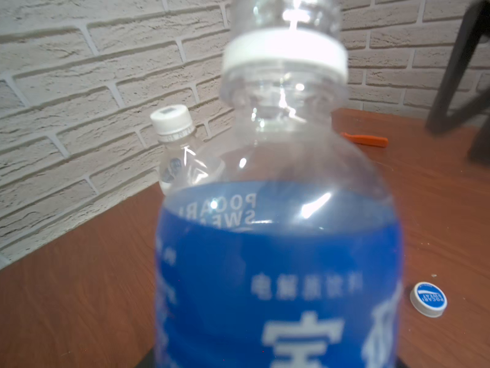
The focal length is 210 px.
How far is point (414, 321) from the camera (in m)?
0.223
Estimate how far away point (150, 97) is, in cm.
49.3
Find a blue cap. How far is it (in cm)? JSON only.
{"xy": [428, 299], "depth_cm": 22.6}
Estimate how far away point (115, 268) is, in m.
0.342
